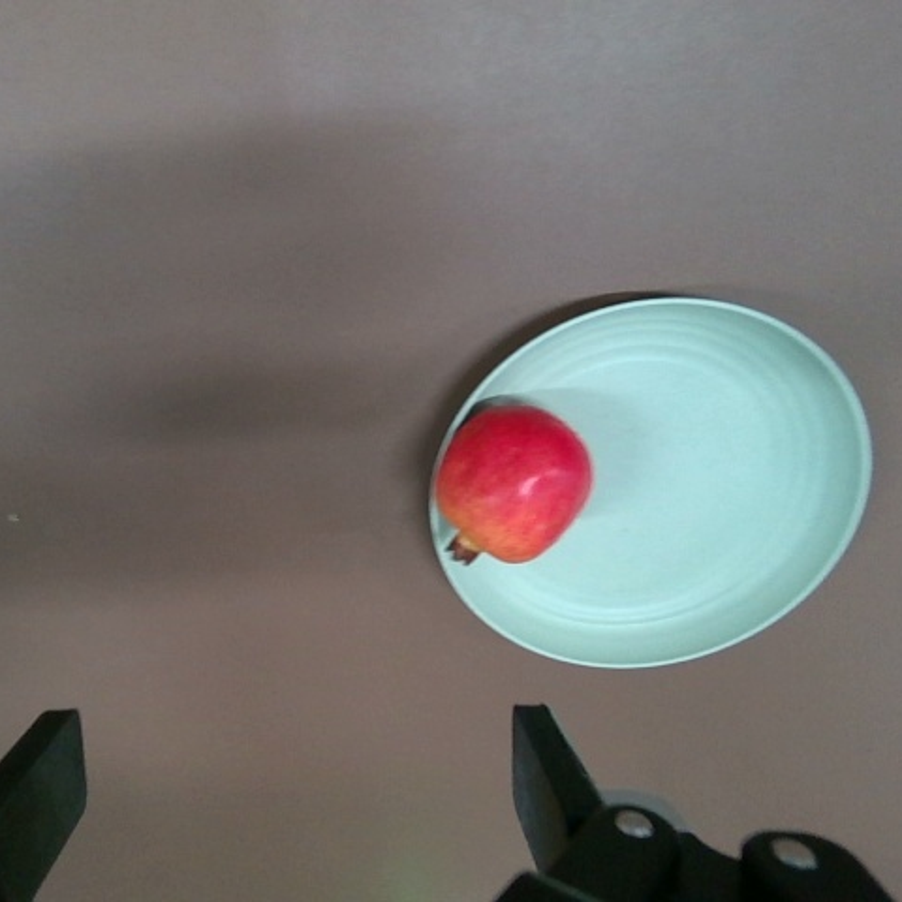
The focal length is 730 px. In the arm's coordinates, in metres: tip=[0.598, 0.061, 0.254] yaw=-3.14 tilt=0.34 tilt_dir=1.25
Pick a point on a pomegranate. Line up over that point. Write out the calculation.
Pomegranate: at (515, 483)
Spot straight below the gripper: (374, 363)
Offset right in the picture ≈ 0.071 m
Offset up in the picture ≈ -0.034 m
Picture right, in the arm's axes = (cos(yaw), sin(yaw)) = (cos(-3.14), sin(-3.14)) = (-1.000, -0.002)
Picture up, in the arm's axes = (-sin(yaw), cos(yaw)) = (0.002, -1.000)
Move = offset right × picture right + offset up × picture up = 0.071 × (-1.000, -0.002) + (-0.034) × (0.002, -1.000) = (-0.071, 0.034) m
Goal = tip + move = (0.598, 0.061) + (-0.071, 0.034) = (0.527, 0.095) m
Distance to move = √((-0.071)² + 0.034²) = 0.079 m
Lined up before moving (within 0.02 m)? 0.079 ≥ 0.02, so no
